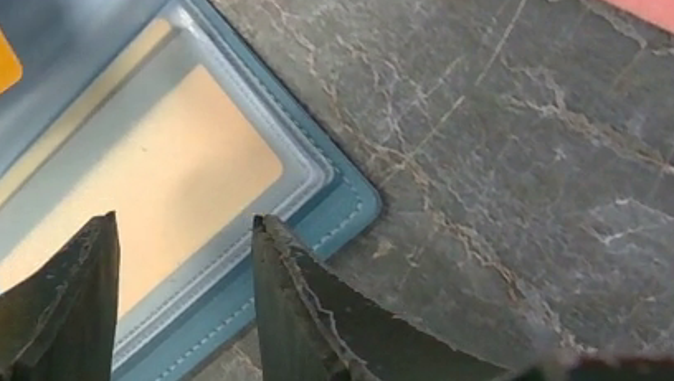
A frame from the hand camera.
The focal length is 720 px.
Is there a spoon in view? No, there is no spoon in view.
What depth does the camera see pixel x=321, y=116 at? 0.178 meters from the camera.
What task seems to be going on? Reaching for a card holder
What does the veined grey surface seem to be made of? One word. Stone
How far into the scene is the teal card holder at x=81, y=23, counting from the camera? 0.180 meters, roughly.
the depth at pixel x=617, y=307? About 0.167 meters from the camera.
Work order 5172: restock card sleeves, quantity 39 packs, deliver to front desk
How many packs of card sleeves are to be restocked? 39 packs
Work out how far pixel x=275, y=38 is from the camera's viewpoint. Roughly 0.180 meters from the viewpoint.
